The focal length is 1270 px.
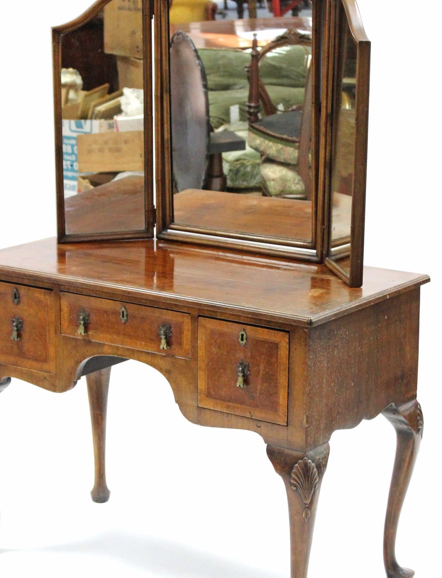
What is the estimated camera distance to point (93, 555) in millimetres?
4261

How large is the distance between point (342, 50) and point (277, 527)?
170cm

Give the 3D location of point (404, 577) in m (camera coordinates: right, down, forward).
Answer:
(0.59, 0.92, 4.04)

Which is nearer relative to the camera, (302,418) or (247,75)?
(302,418)

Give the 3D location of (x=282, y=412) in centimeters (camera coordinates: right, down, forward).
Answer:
(17, 34, 344)

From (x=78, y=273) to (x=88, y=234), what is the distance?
0.47m

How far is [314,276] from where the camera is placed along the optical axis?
12.4 feet

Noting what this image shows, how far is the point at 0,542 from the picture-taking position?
435cm

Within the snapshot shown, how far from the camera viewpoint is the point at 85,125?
13.9 feet

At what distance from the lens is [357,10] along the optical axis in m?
3.59

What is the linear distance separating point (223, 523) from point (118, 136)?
4.62 feet

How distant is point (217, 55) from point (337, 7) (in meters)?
0.47

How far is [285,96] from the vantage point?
12.9 ft

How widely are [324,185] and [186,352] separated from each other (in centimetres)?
72

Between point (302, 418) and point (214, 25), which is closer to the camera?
point (302, 418)

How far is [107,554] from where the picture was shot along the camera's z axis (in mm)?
4270

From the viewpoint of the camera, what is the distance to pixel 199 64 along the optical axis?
13.5 feet

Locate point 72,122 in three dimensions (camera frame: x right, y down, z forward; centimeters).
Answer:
(-50, -56, 424)

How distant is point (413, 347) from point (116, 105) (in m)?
1.29

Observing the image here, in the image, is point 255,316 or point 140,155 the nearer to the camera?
point 255,316

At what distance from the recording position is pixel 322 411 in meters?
3.47
